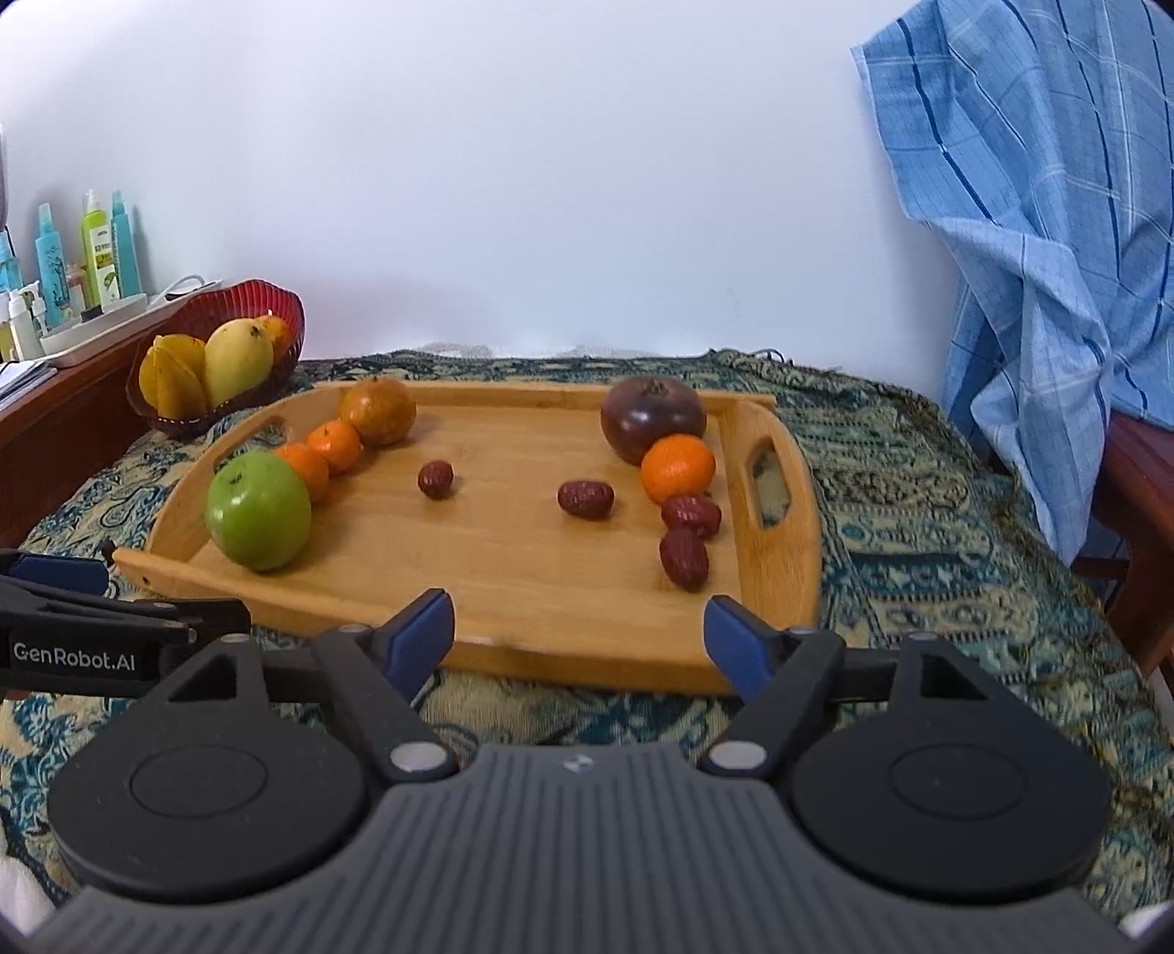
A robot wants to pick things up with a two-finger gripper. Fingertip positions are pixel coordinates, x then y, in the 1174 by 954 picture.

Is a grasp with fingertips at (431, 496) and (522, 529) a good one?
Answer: No

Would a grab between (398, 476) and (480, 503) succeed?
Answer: Yes

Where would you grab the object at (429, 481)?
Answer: [[402, 494], [471, 484]]

